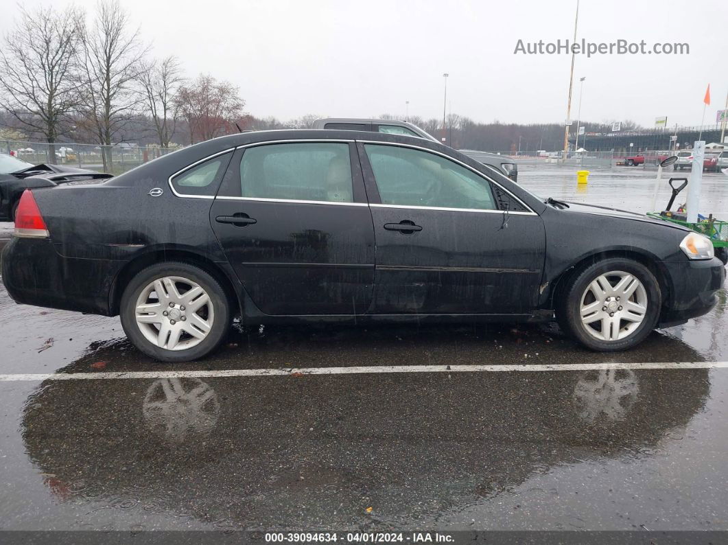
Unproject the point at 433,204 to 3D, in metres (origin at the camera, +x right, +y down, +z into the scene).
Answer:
(0.50, -0.48, 3.64)

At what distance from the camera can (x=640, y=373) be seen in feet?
11.5

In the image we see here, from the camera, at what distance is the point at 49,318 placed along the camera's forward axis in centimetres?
473

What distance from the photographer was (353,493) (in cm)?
224

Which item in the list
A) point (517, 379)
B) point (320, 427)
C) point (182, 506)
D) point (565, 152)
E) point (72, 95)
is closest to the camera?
point (182, 506)

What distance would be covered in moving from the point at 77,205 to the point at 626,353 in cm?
406

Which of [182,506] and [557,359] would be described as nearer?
[182,506]

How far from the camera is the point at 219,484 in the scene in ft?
7.56

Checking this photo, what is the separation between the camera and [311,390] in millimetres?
3232

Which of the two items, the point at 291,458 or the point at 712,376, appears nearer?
the point at 291,458

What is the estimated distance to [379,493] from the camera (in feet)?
7.34

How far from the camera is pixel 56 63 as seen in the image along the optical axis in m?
28.8

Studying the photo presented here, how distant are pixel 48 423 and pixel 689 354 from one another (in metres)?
4.28

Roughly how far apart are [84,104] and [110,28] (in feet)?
18.5

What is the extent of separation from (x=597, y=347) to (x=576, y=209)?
3.45ft

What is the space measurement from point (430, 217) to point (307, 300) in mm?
1041

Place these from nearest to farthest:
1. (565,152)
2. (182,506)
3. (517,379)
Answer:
1. (182,506)
2. (517,379)
3. (565,152)

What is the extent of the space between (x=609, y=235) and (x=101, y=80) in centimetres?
3603

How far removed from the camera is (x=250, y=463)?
246 centimetres

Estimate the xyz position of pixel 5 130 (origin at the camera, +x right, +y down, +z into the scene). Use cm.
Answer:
(-2178, -862, 3124)

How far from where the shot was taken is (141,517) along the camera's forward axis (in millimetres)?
2083

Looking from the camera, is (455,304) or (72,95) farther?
(72,95)

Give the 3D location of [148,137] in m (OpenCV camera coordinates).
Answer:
(-17.50, -10.96, 41.75)
